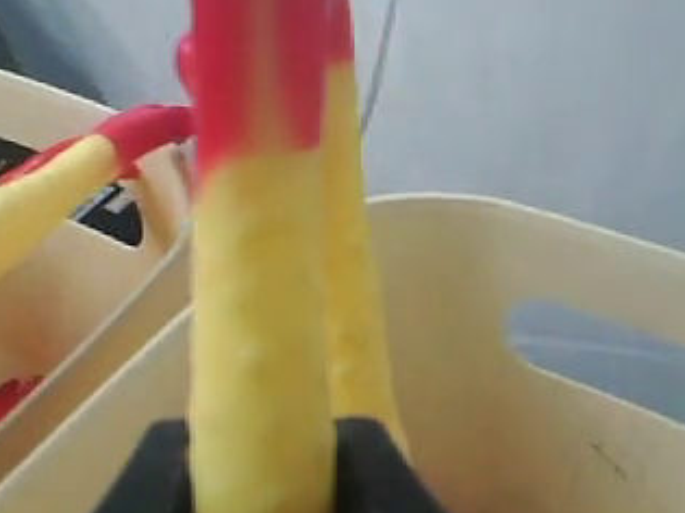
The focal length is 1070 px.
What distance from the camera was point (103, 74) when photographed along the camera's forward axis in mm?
614

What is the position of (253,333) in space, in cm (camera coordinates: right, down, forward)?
(-0.8, 0.7, 9.4)

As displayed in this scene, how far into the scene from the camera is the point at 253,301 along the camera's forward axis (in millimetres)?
95

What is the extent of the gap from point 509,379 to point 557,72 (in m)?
0.148

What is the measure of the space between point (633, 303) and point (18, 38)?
0.713 m

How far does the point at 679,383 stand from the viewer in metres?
0.438

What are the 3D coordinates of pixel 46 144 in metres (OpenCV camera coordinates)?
(-0.098, -0.037, 0.348)

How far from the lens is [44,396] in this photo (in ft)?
0.773

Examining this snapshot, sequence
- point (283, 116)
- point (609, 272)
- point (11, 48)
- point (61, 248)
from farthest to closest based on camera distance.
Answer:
point (11, 48)
point (61, 248)
point (609, 272)
point (283, 116)

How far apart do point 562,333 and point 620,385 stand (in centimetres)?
3.1

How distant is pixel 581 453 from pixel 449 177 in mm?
187

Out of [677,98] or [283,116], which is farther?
[677,98]

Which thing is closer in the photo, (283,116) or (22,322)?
(283,116)

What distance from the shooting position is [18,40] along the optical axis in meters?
0.876

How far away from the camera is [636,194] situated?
0.422 m

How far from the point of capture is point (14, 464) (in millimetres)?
226

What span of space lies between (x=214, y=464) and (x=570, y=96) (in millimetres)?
345

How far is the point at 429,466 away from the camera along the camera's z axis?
13.15 inches

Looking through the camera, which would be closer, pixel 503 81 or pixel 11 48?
pixel 503 81

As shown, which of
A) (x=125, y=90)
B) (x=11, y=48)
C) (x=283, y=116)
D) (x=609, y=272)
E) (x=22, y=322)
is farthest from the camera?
(x=11, y=48)

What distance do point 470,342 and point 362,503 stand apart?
218 millimetres

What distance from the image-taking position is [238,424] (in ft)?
0.308

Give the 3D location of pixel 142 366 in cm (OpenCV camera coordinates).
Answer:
(-4.6, 2.5, 24.4)
